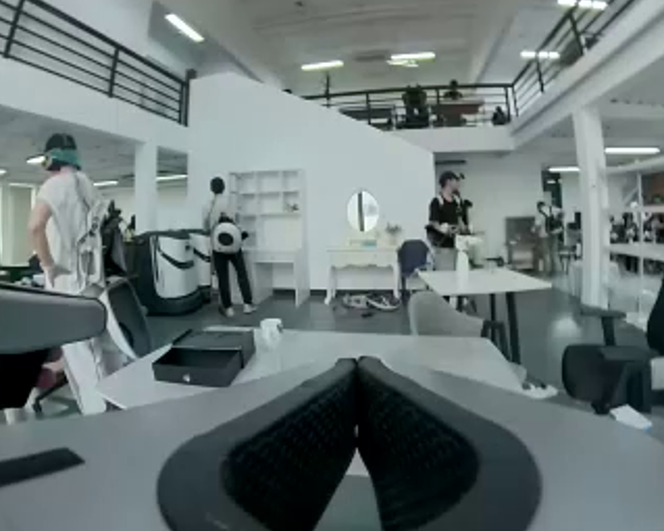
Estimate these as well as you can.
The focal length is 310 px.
**Which is further off, the spot at (x=238, y=178) or the spot at (x=279, y=350)?**
spot at (x=238, y=178)

**So how far away from us is the spot at (x=458, y=157) in this picture? (Unit: feet) Number only.**
19.0

**please estimate depth for the spot at (x=144, y=375)
(Unit: feet) Number only.**
3.0

